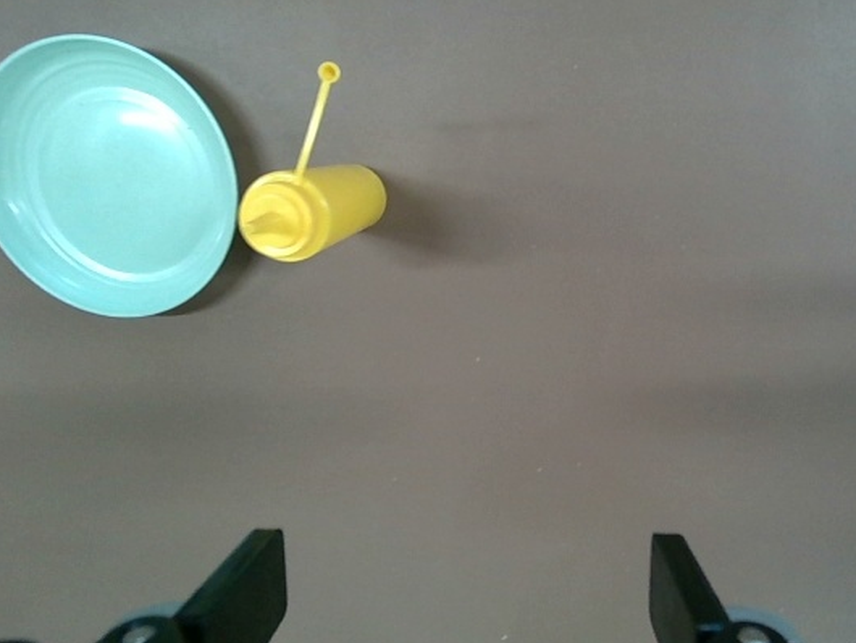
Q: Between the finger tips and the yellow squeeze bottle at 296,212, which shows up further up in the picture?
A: the yellow squeeze bottle at 296,212
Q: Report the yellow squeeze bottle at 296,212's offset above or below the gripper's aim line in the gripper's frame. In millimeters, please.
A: 96 millimeters up
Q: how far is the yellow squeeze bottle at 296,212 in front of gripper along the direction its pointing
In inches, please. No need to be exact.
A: 7 inches
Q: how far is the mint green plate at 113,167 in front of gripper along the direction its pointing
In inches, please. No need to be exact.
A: 12 inches
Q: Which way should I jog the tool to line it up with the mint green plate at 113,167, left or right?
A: left
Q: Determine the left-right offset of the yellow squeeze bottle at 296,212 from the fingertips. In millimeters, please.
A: 98 millimeters to the left
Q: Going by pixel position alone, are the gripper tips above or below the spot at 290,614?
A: above
